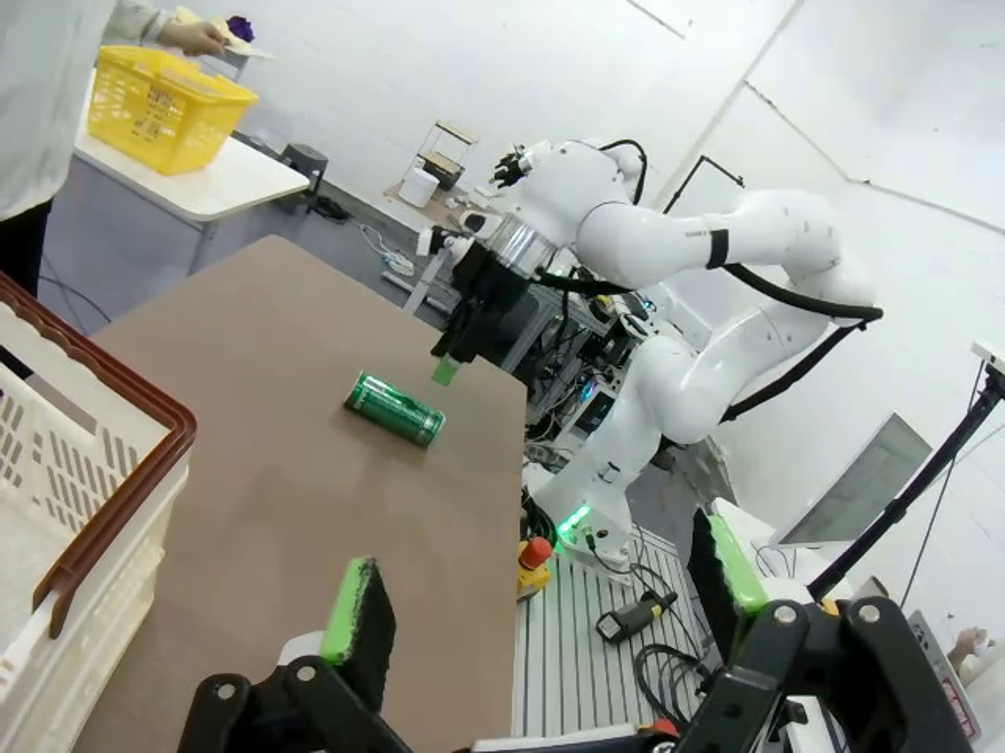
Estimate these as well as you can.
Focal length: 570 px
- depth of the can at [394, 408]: 74.6 cm
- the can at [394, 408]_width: 5.3 cm
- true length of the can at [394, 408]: 12.8 cm
